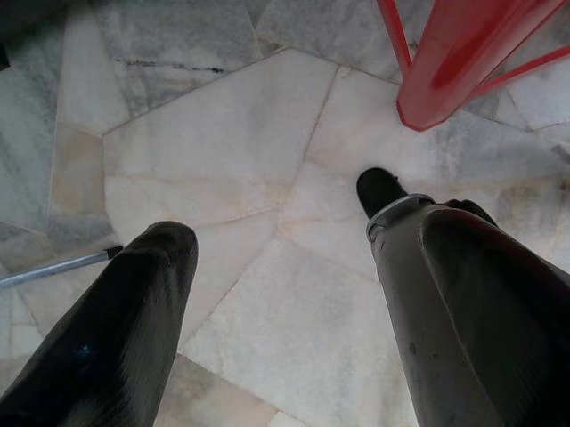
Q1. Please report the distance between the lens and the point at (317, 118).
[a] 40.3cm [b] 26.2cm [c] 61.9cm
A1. c

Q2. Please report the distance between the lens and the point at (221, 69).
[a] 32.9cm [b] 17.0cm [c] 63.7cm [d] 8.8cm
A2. c

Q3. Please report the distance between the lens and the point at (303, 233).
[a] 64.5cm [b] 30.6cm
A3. a

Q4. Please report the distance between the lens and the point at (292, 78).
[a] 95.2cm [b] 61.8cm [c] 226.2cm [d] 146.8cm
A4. b

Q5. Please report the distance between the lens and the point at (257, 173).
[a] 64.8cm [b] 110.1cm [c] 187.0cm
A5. a

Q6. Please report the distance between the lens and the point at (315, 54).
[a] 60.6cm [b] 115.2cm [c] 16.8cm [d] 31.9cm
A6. a

